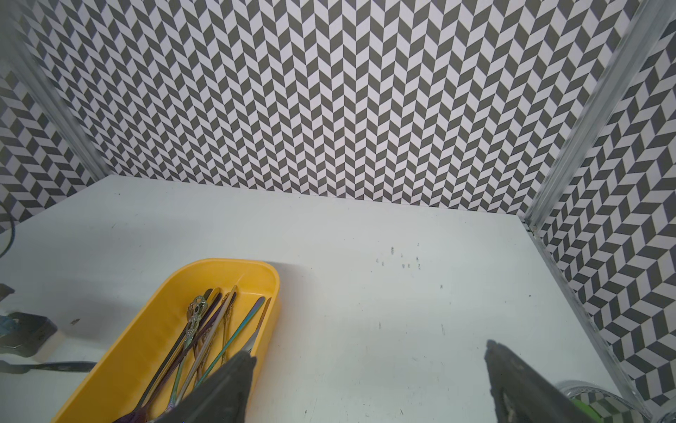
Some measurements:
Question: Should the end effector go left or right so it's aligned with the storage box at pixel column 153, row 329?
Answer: For the storage box at pixel column 153, row 329, it's left.

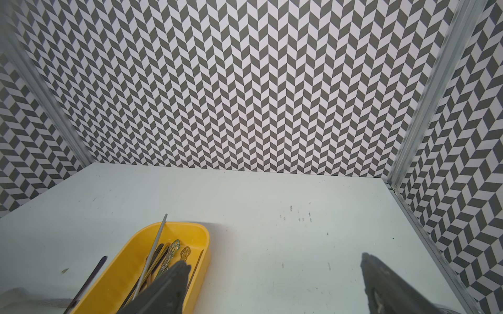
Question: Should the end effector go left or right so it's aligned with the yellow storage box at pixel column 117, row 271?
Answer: For the yellow storage box at pixel column 117, row 271, it's left.

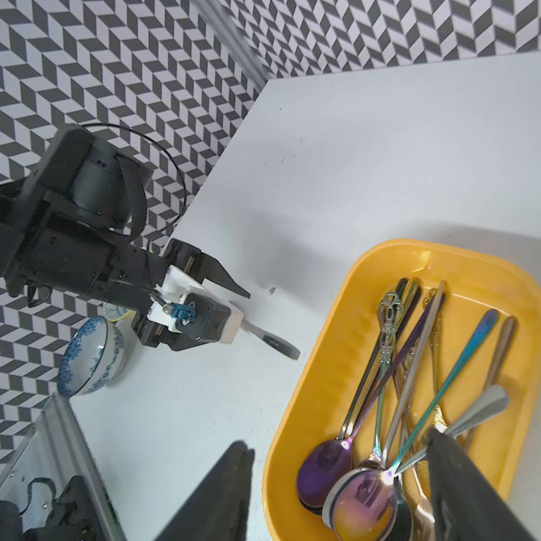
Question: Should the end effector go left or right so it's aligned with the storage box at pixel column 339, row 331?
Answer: For the storage box at pixel column 339, row 331, it's right.

